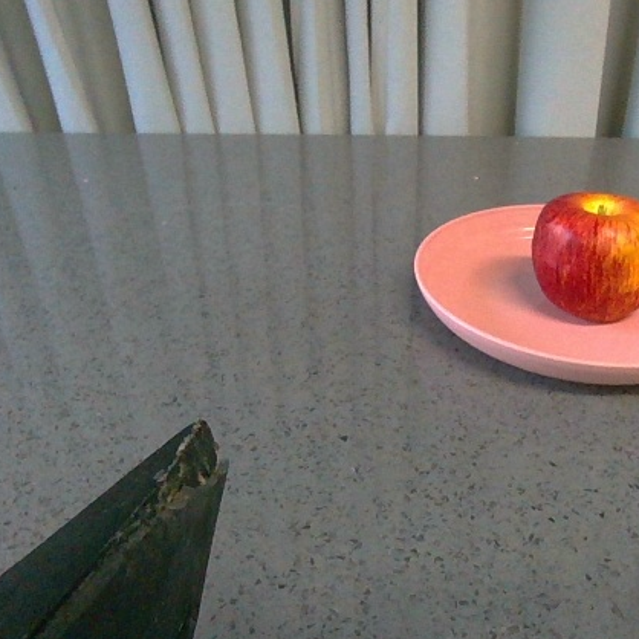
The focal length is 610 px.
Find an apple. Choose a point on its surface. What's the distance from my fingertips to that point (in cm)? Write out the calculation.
Where the fingertips would meet: at (460, 429), depth: about 10.2 cm
Apple: at (598, 245), depth: about 31.1 cm
Forward = object depth - fingertip depth = 31.1 - 10.2 = 20.9 cm
Right of the fingertips: about 8.9 cm
Down from the fingertips: about -5.0 cm
Distance = sqrt(forward^2 + right^2 + down^2) = sqrt(20.9^2 + 8.9^2 + (-5.0)^2) = 23.3 cm
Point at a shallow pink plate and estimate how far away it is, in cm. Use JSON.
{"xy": [473, 265], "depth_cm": 39.7}
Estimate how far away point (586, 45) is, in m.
0.660
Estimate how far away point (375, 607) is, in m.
0.199
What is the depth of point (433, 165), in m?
0.617
